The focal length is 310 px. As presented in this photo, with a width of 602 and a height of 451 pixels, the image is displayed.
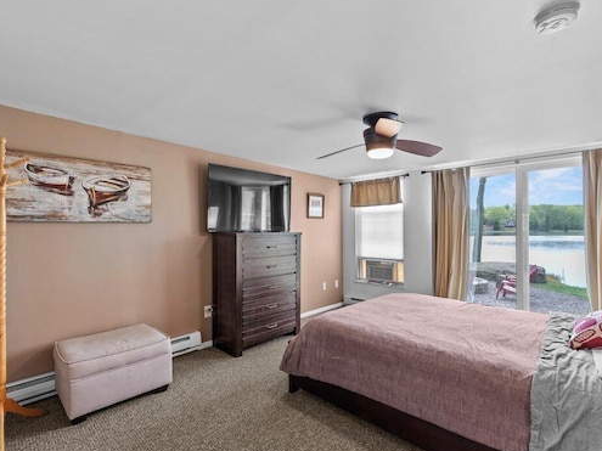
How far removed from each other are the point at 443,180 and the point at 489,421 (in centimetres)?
347

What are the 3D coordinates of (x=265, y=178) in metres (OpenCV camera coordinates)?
(-0.49, -0.63, 4.10)

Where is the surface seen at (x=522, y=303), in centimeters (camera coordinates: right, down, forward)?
(273, 97, 405)

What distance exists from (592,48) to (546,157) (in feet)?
8.25

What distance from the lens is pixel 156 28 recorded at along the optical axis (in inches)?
57.4

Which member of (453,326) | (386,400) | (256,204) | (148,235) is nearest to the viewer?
(386,400)

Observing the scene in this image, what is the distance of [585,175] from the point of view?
361cm

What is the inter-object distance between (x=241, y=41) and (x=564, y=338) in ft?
9.09

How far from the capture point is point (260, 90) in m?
2.14

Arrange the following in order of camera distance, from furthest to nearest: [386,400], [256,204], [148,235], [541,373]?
[256,204]
[148,235]
[386,400]
[541,373]

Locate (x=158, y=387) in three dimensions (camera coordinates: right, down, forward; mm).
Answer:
(-1202, 1356, 2495)

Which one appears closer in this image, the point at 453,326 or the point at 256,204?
the point at 453,326

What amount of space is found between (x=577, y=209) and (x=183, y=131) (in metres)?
4.40

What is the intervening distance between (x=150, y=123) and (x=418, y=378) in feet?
9.61

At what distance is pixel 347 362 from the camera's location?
2295 mm

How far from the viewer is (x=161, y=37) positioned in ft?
4.98

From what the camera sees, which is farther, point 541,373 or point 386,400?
point 386,400

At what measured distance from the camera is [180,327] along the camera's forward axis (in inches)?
131

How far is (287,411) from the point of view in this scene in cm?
235

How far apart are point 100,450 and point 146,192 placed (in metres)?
2.16

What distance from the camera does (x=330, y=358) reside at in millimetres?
2389

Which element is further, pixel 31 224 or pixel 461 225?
pixel 461 225

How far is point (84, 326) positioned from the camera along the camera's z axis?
262 cm
